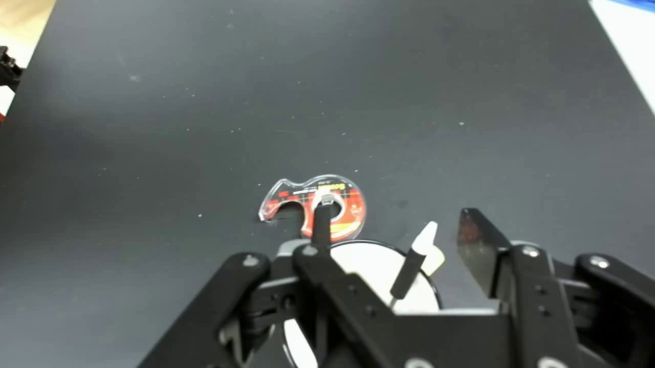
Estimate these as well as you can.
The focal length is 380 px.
Depth estimate for pixel (164,265), please. Report lengths in m.
0.313 m
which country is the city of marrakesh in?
marrakesh is in morocco.
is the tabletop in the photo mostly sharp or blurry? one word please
sharp
What's the camera depth reading for the point at (366,260)? Report lengths in m.
0.229 m
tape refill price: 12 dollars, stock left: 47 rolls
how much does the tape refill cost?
12 dollars
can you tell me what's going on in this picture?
a black robot gripper is reaching over a dark tabletop with a tape dispenser and a round white object with a black rim on it.
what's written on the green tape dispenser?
the tape dispenser is actually red and clear, not green, and its lettering is too small to read for sure.
